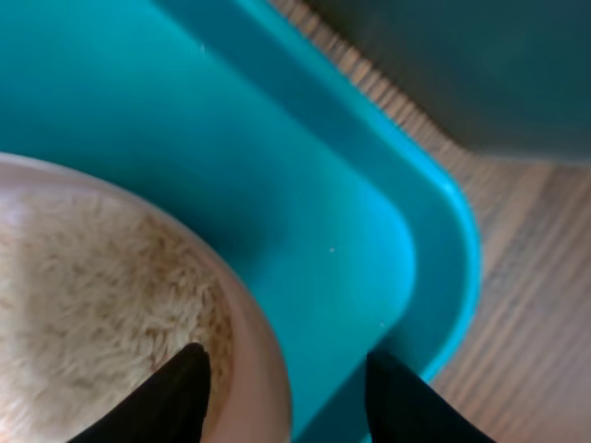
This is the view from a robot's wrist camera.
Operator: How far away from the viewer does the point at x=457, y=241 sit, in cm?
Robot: 12.9 centimeters.
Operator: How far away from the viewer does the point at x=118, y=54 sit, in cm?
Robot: 10.9 centimeters.
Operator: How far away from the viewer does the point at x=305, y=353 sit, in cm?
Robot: 14.6 centimeters.
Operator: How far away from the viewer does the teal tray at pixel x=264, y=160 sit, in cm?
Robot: 12.4 centimeters.
